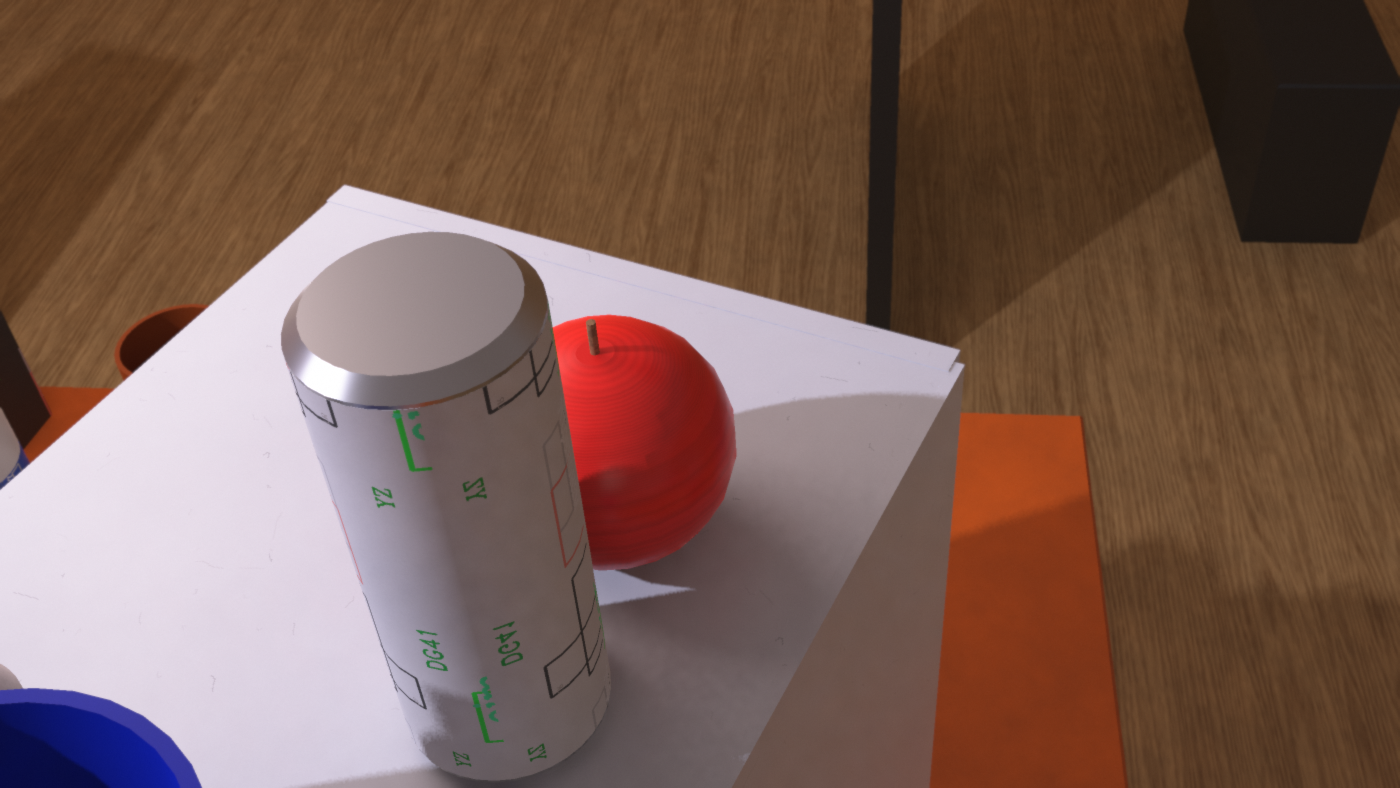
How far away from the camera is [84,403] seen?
0.97 meters

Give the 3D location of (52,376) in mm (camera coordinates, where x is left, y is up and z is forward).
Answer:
(998, 27, 2255)

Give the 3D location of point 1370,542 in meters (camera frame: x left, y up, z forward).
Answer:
(-0.852, -0.189, 1.857)

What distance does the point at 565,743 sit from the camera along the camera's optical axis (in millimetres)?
356

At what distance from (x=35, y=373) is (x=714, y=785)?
217.1cm

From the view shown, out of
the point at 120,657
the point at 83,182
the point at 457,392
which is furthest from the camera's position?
the point at 83,182

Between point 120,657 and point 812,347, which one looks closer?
point 120,657

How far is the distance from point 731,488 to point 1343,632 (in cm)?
155.3

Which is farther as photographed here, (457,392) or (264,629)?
(264,629)

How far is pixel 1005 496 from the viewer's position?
2.814 ft

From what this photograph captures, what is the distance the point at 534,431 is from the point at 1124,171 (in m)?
2.35

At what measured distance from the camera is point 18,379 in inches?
36.38

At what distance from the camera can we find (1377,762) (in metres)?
1.63

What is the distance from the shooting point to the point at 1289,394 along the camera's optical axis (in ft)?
6.77

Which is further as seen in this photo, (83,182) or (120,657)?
(83,182)

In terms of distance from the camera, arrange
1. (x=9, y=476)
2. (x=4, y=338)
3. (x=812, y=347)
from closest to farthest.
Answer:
(x=812, y=347)
(x=9, y=476)
(x=4, y=338)

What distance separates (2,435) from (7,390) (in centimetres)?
18.5

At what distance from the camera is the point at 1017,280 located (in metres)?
2.29

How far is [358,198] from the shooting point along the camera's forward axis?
21.75 inches

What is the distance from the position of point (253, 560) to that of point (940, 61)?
8.298 ft

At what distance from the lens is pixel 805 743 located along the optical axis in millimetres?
411

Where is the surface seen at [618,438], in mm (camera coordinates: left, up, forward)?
(20, -11, 367)

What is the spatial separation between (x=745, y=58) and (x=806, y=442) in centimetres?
248.6
